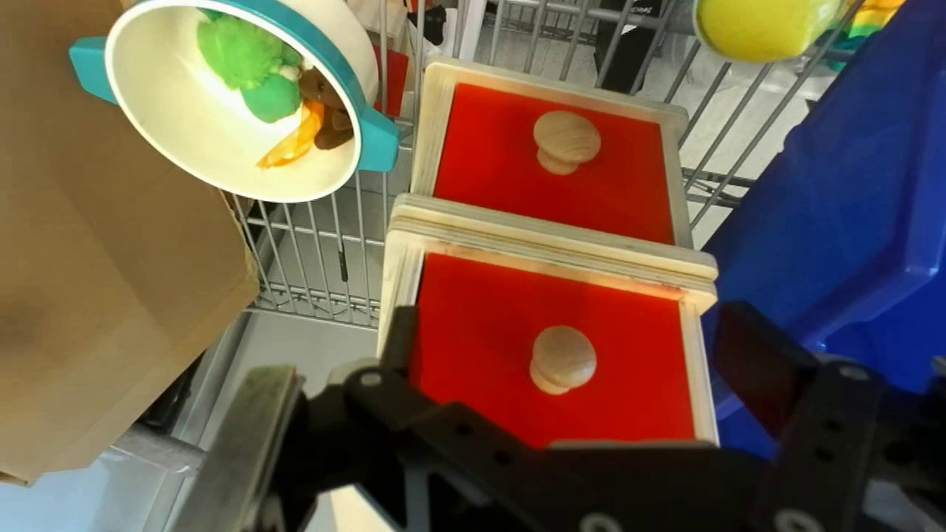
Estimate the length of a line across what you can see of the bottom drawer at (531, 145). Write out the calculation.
True span ≈ 13.6 cm
Opposite edges: (418, 123), (681, 176)
Apparent span = sqrt((681 - 418)^2 + (176 - 123)^2) = 268 px
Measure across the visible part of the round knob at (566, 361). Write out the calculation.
True span ≈ 2.4 cm
Opposite edges: (531, 354), (596, 368)
Apparent span = sqrt((596 - 531)^2 + (368 - 354)^2) = 66 px
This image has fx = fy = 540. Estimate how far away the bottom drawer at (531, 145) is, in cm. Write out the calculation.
Distance from the camera = focal length * true span / apparent span = 540 * 13.6 / 268 = 27.4 cm
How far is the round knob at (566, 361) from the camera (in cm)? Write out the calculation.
Distance from the camera = focal length * true span / apparent span = 540 * 2.4 / 66 = 19.6 cm
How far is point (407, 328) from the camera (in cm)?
13.8
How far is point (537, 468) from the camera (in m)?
0.081
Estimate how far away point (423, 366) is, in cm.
20.2
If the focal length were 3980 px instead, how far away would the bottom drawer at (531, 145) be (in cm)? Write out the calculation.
Distance from the camera = focal length * true span / apparent span = 3980 * 13.6 / 268 = 202.0 cm
